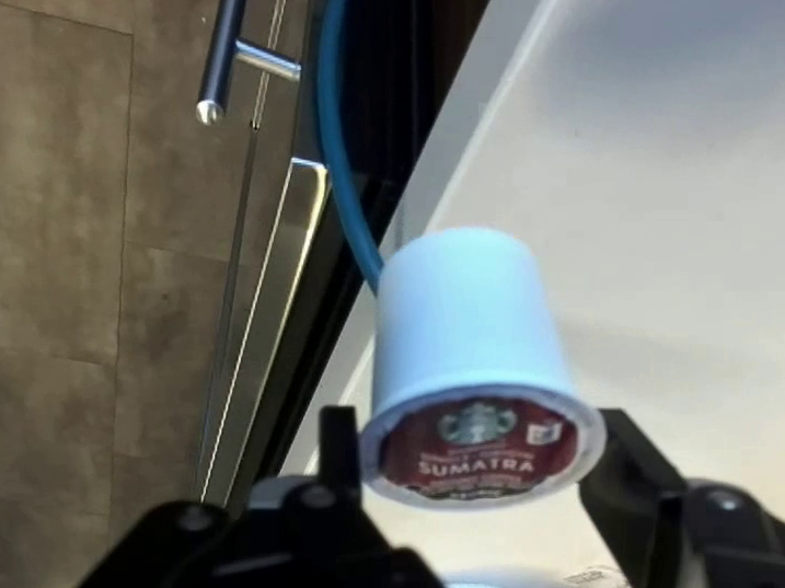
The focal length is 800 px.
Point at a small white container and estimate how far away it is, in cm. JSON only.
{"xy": [483, 437], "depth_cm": 15.3}
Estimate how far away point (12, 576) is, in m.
3.169
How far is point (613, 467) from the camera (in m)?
0.152
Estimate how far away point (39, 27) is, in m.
1.187
